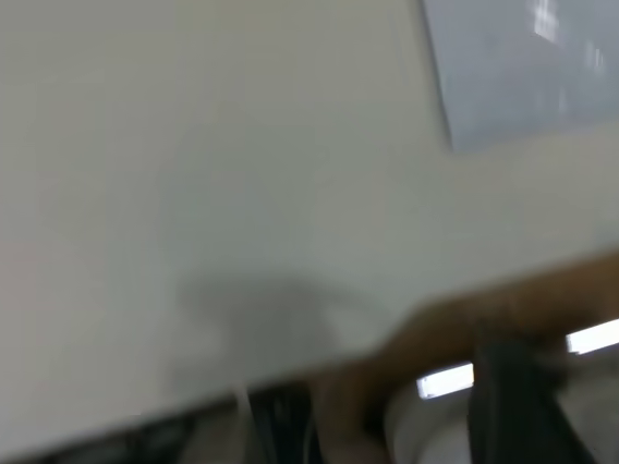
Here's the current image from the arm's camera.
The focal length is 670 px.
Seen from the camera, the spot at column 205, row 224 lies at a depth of 0.52 meters.
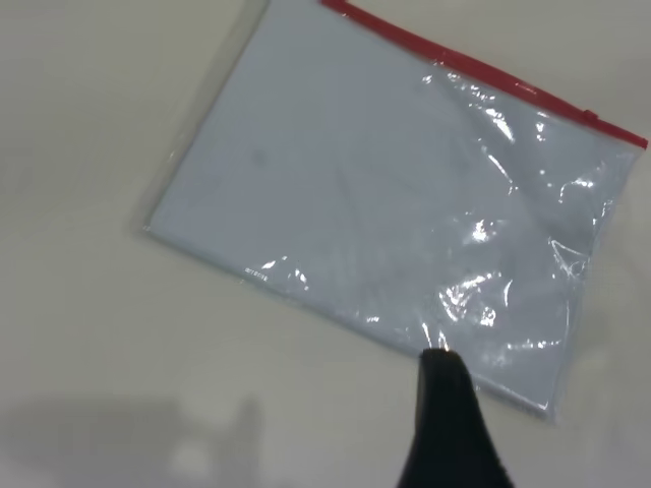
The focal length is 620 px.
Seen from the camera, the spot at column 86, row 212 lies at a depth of 0.40 meters.
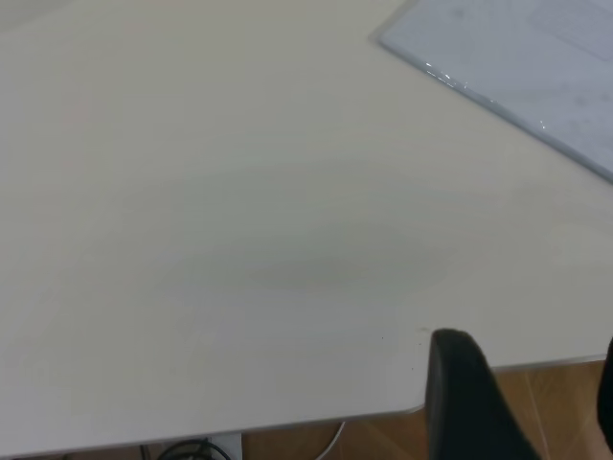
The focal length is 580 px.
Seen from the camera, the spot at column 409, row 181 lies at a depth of 0.54 meters.
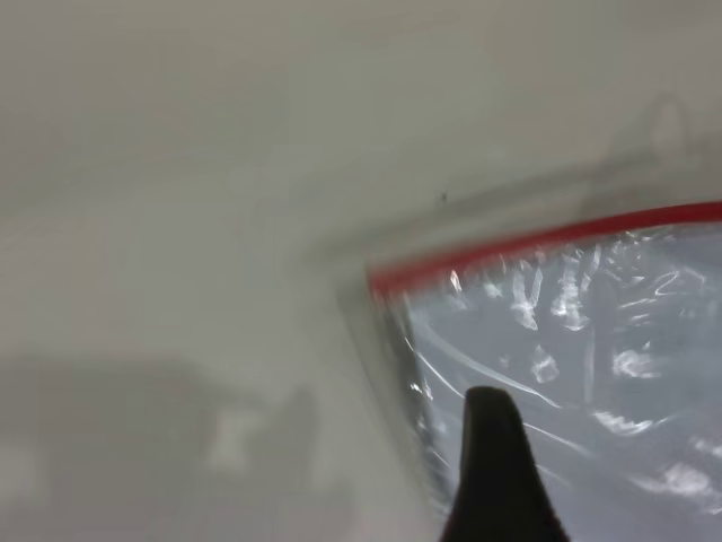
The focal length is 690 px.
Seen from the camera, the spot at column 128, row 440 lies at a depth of 0.30 meters.
